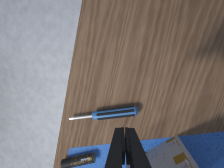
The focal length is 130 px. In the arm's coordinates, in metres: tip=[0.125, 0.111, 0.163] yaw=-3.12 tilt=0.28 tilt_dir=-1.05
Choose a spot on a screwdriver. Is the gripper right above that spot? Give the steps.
Screwdriver: pixel (111, 113)
Where the gripper would land: (131, 98)
Gap right in the image ≈ -0.033 m
Gap up in the image ≈ -0.024 m
Image right, in the arm's axes = (cos(yaw), sin(yaw)) = (cos(-3.12), sin(-3.12)) = (-1.000, -0.022)
Image up, in the arm's axes = (-sin(yaw), cos(yaw)) = (0.022, -1.000)
Move = gap right * image right + gap up * image up = -0.033 * (-1.000, -0.022) + (-0.024) * (0.022, -1.000) = (0.032, 0.025) m
New position = tip + move = (0.125, 0.111) + (0.032, 0.025) = (0.157, 0.136) m
Length of the move = sqrt(0.032^2 + 0.025^2) = 0.041 m
Lined up (within 0.02 m)? 0.041 >= 0.02, so no
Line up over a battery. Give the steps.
Battery: pixel (78, 161)
Where the gripper would land: (131, 98)
Gap right in the image ≈ -0.092 m
Gap up in the image ≈ -0.117 m
Image right, in the arm's axes = (cos(yaw), sin(yaw)) = (cos(-3.12), sin(-3.12)) = (-1.000, -0.022)
Image up, in the arm's axes = (-sin(yaw), cos(yaw)) = (0.022, -1.000)
Move = gap right * image right + gap up * image up = -0.092 * (-1.000, -0.022) + (-0.117) * (0.022, -1.000) = (0.089, 0.119) m
New position = tip + move = (0.125, 0.111) + (0.089, 0.119) = (0.214, 0.230) m
Length of the move = sqrt(0.089^2 + 0.119^2) = 0.149 m
Lined up before the move (within 0.02 m)? 0.149 >= 0.02, so no
